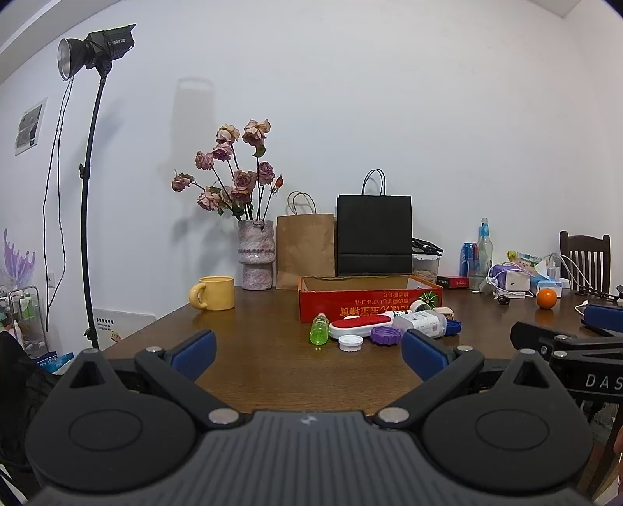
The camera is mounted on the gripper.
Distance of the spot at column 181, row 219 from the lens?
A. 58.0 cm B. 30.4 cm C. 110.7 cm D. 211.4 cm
C. 110.7 cm

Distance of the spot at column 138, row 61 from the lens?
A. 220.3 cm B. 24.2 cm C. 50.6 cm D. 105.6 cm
D. 105.6 cm

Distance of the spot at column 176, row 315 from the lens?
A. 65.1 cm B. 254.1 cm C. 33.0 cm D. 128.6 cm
A. 65.1 cm

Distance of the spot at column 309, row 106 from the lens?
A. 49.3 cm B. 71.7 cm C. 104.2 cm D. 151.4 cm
C. 104.2 cm

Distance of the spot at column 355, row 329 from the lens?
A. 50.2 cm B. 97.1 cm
A. 50.2 cm

